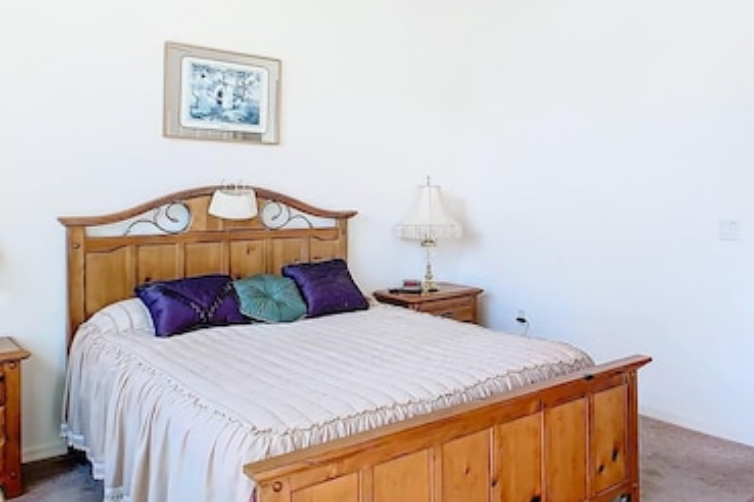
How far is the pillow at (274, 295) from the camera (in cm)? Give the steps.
Opposite edges: (237, 298), (303, 298)
Actual size ≈ 35.5 cm
Size in the image = 303 - 237 = 66 px
Focal length ≈ 670 px
Distance = focal length · actual size / size in the image = 670 · 35.5 / 66 = 360.4 cm
